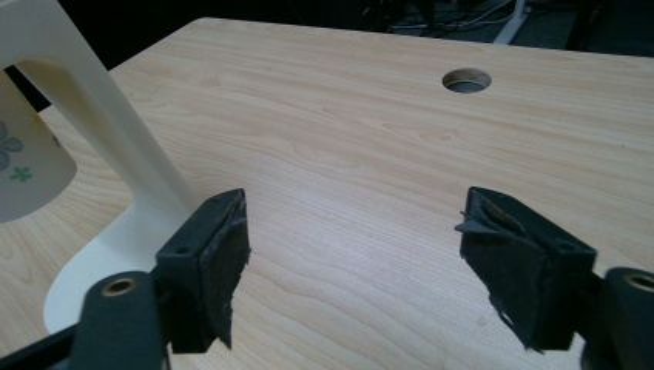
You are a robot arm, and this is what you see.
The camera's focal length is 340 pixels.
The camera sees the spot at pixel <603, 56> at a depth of 344 mm.
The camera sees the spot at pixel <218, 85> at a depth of 457 mm.
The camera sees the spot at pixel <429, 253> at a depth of 234 mm.
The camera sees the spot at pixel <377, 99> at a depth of 366 mm.
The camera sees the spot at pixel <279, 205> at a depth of 290 mm.
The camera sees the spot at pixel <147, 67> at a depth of 545 mm.
